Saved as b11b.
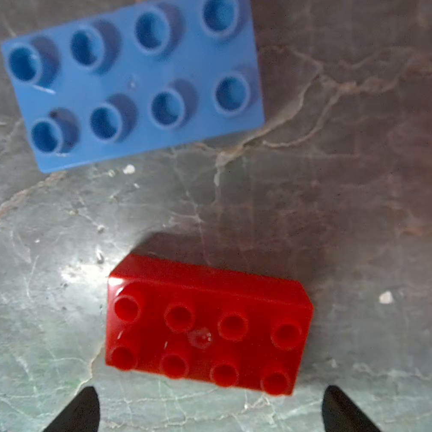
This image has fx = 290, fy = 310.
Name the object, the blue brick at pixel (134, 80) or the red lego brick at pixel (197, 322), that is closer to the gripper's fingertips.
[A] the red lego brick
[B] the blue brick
[A] the red lego brick
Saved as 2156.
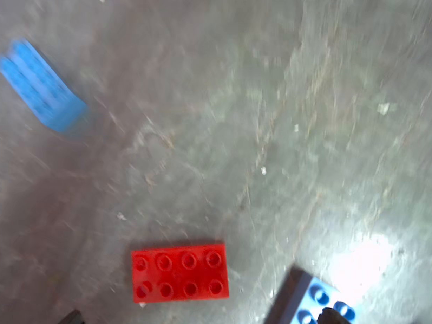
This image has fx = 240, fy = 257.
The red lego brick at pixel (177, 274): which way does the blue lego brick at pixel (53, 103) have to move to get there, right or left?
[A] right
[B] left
[A] right
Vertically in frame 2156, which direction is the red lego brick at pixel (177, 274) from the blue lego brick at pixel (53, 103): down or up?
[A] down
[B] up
[A] down
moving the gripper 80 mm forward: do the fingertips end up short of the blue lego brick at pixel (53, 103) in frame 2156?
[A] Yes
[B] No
[A] Yes
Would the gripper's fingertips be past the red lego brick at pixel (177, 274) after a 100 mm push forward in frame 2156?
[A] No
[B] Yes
[B] Yes
